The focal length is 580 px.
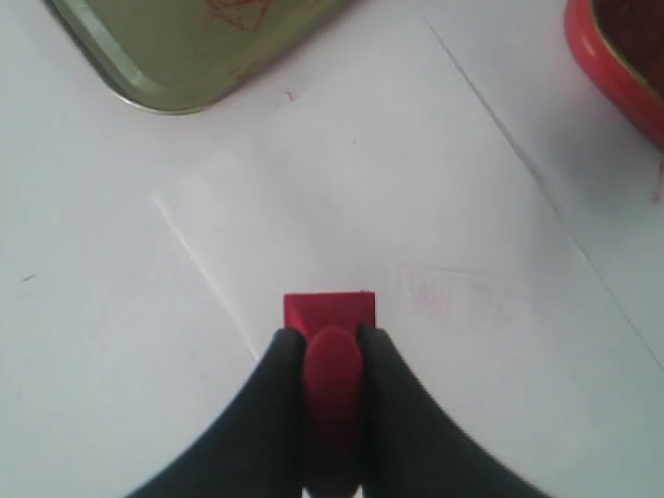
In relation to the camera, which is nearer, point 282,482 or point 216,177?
point 282,482

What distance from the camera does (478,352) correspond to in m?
0.185

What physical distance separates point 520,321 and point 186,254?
0.107 m

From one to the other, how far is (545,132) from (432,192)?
0.132 ft

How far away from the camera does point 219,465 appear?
7.2 centimetres

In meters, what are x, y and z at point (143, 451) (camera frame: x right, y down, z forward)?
(-0.059, 0.063, 0.185)

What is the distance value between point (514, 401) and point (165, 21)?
161 millimetres

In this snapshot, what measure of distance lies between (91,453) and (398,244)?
0.379 feet

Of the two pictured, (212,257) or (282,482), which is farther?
(212,257)

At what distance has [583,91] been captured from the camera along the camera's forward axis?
0.183 m

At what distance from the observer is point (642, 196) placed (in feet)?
0.603

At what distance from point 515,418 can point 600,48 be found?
112mm

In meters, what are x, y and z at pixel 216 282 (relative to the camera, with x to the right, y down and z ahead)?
(-0.037, 0.011, 0.184)

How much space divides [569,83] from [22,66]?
17.3 cm

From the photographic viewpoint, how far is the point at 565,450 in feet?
0.609

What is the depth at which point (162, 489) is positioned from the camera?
0.067 metres

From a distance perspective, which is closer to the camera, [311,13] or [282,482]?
[282,482]

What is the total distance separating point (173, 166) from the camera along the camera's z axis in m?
0.183

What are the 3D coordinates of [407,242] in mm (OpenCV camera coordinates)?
(24, -2, 184)

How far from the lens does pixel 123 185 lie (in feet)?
0.601

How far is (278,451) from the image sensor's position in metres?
0.077
